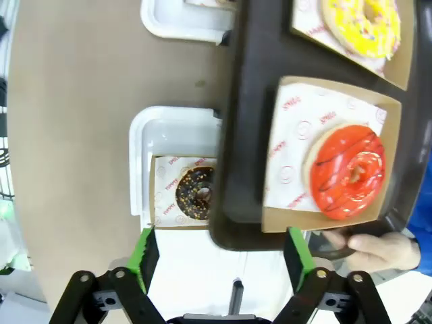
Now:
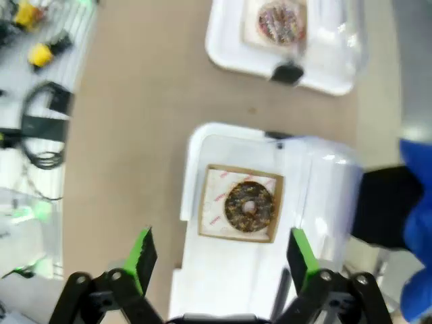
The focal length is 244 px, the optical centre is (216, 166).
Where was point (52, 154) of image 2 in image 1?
[3, 151]
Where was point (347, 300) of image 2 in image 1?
on the gripper
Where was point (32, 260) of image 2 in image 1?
[9, 258]
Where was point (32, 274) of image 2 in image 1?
[12, 269]
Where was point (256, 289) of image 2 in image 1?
[221, 268]
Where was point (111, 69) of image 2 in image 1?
[35, 58]
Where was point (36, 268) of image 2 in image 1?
[14, 264]
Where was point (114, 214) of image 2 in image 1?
[67, 213]
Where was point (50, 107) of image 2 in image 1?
out of view
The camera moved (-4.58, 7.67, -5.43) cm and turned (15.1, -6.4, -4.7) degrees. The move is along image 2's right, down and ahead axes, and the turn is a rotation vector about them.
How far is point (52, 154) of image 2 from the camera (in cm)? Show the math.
Match in image 1: (3, 151)
Lens distortion: too large to triangulate
Estimated depth ≈ 55.7 cm
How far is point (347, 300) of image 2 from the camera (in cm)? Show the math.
Match in image 1: it moves with the camera, so can't triangulate
Estimated depth ≈ 8.1 cm
